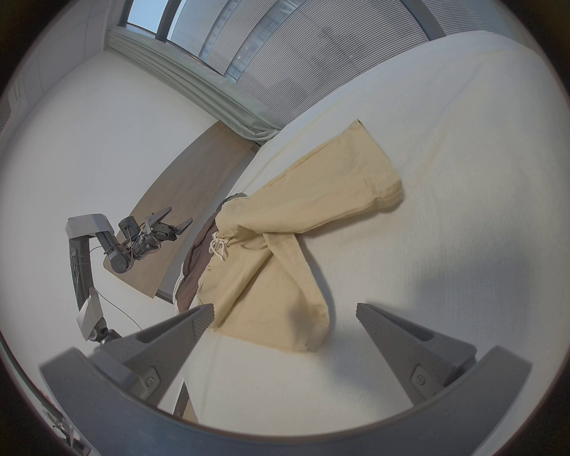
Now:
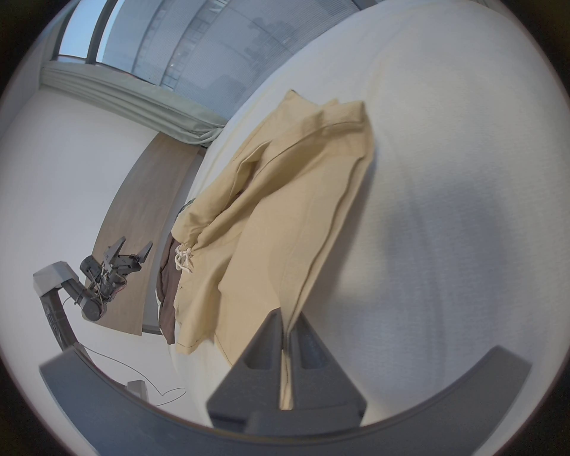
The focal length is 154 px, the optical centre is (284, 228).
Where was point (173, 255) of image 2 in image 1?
[209, 238]
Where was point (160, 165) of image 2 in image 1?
[214, 151]
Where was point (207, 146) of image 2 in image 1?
[261, 144]
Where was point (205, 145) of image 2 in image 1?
[259, 143]
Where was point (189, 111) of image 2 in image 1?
[251, 108]
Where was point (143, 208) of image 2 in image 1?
[189, 187]
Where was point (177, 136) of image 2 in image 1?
[234, 128]
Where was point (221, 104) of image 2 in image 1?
[282, 108]
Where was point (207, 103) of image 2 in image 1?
[269, 103]
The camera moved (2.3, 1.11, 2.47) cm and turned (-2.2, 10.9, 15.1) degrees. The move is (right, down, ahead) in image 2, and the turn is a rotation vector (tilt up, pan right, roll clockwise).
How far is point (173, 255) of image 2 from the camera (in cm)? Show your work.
In image 1: (209, 238)
Lens distortion: too large to triangulate
Estimated depth ≈ 43.3 cm
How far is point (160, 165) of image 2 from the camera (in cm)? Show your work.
In image 1: (214, 151)
Lens distortion: too large to triangulate
Estimated depth ≈ 88.5 cm
